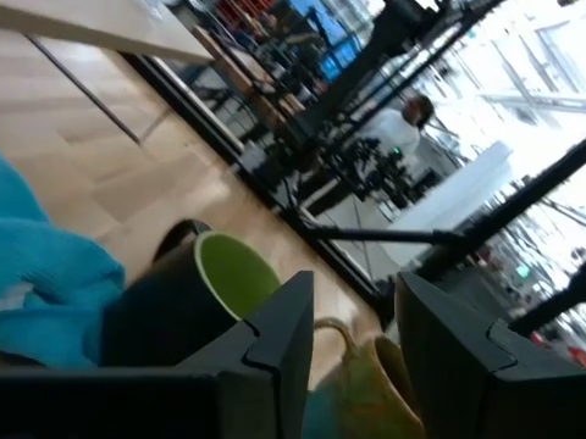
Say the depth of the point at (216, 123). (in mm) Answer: 802 millimetres
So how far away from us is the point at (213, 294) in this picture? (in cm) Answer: 22.7 centimetres
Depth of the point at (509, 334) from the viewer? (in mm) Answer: 67 millimetres
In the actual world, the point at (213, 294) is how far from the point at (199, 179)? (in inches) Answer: 15.8 inches
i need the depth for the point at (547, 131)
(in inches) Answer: 157.0 inches
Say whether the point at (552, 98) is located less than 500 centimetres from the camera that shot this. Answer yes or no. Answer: yes
